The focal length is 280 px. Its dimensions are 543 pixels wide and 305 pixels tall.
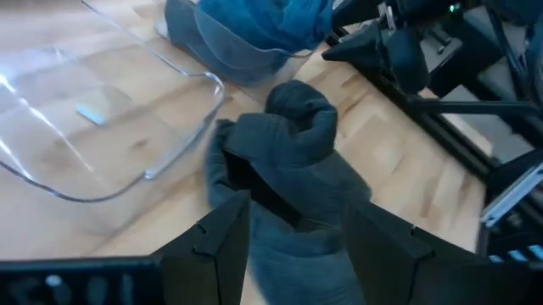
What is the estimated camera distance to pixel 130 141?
0.329 meters

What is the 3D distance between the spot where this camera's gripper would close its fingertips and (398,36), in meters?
0.238

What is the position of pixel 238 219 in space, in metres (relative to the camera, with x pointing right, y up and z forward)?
(-0.010, -0.018, 0.078)

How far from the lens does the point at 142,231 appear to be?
0.284 meters

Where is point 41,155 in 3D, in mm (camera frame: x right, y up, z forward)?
(-237, 0, 277)

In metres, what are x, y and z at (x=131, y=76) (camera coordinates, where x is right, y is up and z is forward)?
(-0.198, 0.109, 0.381)

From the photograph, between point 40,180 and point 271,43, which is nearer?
point 40,180

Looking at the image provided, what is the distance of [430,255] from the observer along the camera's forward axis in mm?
61

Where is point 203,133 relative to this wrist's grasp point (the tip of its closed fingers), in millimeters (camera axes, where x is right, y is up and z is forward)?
(-109, 49, 276)

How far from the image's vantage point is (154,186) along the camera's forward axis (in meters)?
0.315

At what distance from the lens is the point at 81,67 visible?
1.152 ft

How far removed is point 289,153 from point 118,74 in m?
0.265

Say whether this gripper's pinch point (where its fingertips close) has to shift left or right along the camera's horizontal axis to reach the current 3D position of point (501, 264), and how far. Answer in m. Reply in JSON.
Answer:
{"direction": "right", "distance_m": 0.026}

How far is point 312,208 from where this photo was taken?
0.319 m

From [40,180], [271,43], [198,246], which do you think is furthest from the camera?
[271,43]

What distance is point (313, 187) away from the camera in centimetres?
30.9

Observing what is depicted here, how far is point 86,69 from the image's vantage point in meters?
0.353

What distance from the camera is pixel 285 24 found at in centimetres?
34.7

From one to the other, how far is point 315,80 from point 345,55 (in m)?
0.233

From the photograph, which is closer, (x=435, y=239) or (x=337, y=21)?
(x=435, y=239)

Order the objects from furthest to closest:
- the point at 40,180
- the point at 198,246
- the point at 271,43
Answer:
the point at 271,43 > the point at 40,180 > the point at 198,246

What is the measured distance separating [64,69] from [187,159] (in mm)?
189

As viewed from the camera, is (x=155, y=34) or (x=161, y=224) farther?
(x=155, y=34)

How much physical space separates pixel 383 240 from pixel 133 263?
0.062 metres

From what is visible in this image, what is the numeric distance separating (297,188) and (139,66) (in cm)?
29.0

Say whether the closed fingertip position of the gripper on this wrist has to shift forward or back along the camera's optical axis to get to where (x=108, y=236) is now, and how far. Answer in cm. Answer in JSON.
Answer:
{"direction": "forward", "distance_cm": 15.8}

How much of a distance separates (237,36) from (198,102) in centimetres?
11.0
